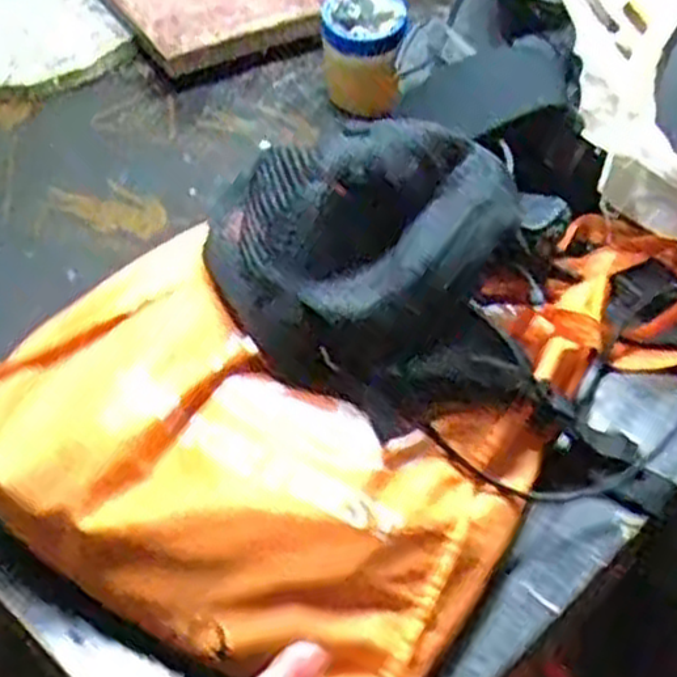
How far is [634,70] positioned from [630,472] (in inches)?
12.38

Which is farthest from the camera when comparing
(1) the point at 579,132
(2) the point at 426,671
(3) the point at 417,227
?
(1) the point at 579,132

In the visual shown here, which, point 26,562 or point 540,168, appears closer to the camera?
point 26,562

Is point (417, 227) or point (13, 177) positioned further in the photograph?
point (13, 177)

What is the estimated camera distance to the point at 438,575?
54.3 centimetres

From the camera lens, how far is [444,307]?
1.952 ft

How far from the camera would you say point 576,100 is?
2.450 ft

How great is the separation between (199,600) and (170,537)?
0.038 m

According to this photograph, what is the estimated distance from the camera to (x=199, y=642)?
53.8cm

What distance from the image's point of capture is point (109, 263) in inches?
31.72

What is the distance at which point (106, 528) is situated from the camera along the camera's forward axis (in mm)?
549

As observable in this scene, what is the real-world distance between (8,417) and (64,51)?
52.0 centimetres

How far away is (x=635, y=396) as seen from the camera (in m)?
0.693

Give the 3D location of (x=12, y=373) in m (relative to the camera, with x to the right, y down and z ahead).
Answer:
(-0.194, 0.023, 0.608)

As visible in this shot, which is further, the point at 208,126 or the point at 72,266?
the point at 208,126

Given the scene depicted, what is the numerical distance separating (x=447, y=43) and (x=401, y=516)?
426 mm

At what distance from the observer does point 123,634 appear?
0.579 metres

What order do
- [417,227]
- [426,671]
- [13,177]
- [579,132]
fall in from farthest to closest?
[13,177] → [579,132] → [417,227] → [426,671]

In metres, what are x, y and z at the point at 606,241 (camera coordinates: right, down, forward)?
(0.212, -0.076, 0.759)

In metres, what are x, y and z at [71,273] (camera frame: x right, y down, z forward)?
(-0.207, -0.049, 0.794)

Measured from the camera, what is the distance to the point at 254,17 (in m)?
0.988

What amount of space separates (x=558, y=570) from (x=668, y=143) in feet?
1.089

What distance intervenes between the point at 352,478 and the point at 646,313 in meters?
0.324
